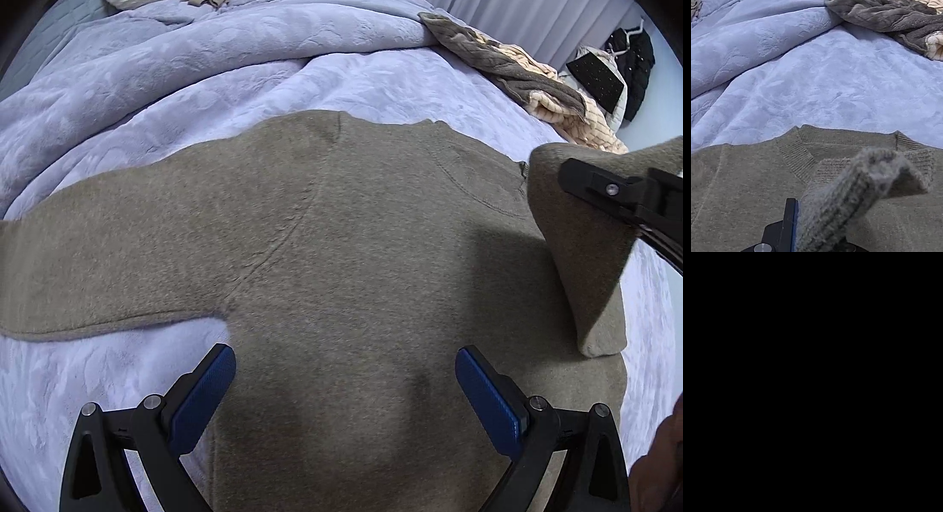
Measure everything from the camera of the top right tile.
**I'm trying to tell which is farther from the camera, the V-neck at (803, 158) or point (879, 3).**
Point (879, 3)

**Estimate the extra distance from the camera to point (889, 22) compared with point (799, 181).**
About 193 mm

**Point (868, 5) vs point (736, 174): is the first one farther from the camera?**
Yes

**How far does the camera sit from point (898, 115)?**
About 308 mm

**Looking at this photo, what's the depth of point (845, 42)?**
About 470 mm

